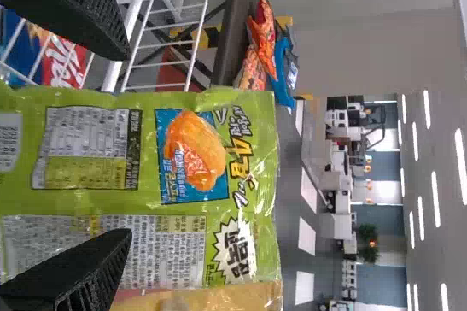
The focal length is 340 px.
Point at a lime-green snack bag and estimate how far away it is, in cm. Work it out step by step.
Position in the image: (176, 167)
Opposite edges: (131, 287), (135, 93)
Apparent size = √((135 - 131)² + (287 - 93)²) = 194 px
Physical size ≈ 13.5 cm
Depth = focal length × physical size / apparent size = 340 × 13.5 / 194 = 23.7 cm
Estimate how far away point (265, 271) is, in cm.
24.6
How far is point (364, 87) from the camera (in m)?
2.143
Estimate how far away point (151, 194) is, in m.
0.229
